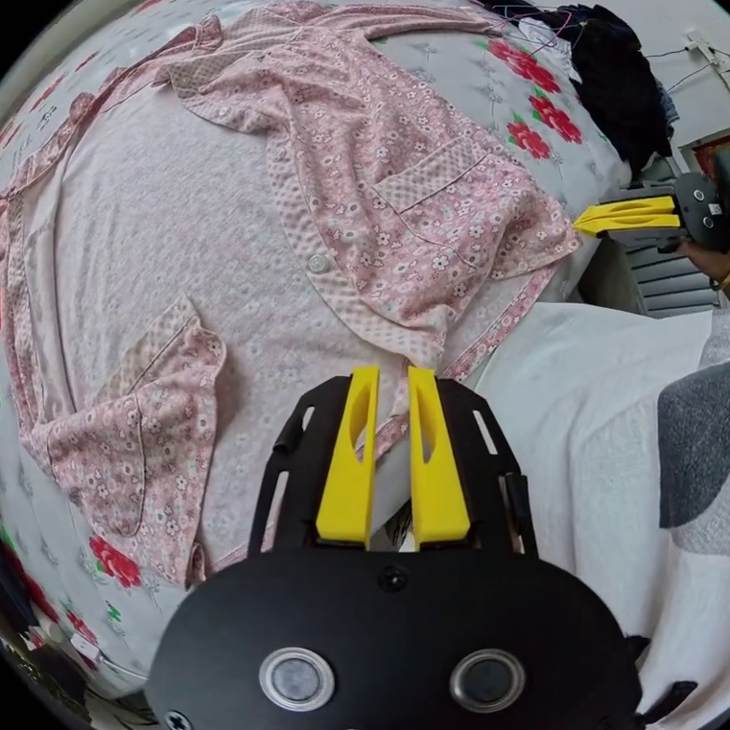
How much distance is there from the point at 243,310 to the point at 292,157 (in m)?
0.13

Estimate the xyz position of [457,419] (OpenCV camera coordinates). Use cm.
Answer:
(3.2, 1.9, 8.9)

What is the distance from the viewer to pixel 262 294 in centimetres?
18.9

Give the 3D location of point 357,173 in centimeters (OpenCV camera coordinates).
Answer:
(-1.1, -16.1, 19.7)

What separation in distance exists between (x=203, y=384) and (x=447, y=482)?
16.3 cm

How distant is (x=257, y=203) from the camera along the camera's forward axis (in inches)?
7.23

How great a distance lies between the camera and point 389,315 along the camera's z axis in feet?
0.64

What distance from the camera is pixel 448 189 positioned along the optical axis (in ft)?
0.69

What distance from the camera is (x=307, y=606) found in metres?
0.04

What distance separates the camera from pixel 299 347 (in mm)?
193

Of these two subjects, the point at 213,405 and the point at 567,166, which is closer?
the point at 213,405

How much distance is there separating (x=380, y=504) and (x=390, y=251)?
0.653ft

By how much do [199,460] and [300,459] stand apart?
0.15 m

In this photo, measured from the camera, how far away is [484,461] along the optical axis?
7.3 centimetres

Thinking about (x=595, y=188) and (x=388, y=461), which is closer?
(x=388, y=461)

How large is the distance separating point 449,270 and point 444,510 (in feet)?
0.62

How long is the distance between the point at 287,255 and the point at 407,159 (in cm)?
14.0

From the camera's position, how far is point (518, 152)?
0.24 metres

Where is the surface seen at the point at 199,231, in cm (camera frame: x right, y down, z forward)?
(-13.3, -10.3, 17.8)

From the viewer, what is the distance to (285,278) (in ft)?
0.63
